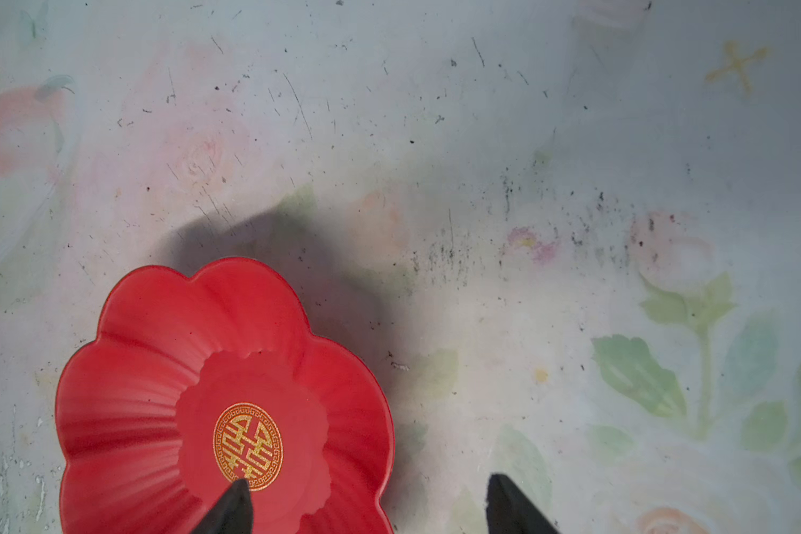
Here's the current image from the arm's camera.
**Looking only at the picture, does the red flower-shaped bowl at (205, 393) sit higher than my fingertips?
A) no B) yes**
B

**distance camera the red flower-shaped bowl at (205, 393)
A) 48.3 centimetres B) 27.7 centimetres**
B

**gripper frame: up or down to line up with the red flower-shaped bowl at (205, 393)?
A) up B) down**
B

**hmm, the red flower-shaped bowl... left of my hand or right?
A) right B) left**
B

